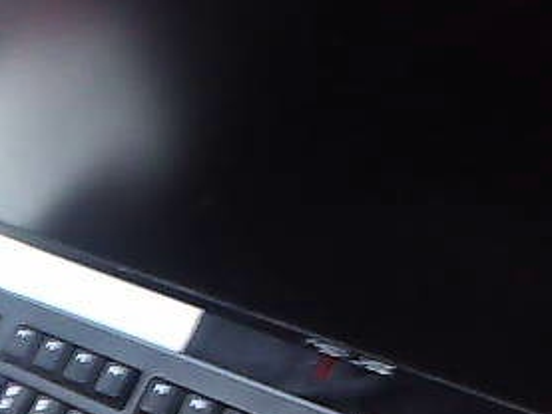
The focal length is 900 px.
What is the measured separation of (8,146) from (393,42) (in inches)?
5.92

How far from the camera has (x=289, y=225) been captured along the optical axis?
0.224 metres

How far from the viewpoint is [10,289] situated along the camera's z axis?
1.592 ft

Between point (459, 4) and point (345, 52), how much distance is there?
0.026m

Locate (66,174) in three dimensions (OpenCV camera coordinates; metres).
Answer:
(-0.062, -0.010, 0.265)

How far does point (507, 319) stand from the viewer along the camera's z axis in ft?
0.689

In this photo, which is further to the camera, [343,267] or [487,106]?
[343,267]

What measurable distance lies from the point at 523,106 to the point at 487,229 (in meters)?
0.037

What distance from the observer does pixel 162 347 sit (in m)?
0.407

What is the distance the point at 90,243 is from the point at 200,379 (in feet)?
0.380

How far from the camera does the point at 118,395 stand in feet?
1.301

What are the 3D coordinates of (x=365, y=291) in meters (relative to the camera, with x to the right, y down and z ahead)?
(0.022, 0.021, 0.230)

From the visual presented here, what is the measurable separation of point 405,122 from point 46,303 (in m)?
0.337

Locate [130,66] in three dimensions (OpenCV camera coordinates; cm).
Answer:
(-3.3, -3.2, 20.3)

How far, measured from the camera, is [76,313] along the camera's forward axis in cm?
46.2

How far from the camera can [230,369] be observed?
0.419m

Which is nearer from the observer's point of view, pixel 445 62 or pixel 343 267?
pixel 445 62

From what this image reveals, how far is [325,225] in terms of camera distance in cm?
21.5

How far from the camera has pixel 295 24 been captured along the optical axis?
6.55 inches

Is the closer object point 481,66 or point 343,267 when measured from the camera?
point 481,66

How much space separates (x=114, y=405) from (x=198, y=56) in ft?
0.804
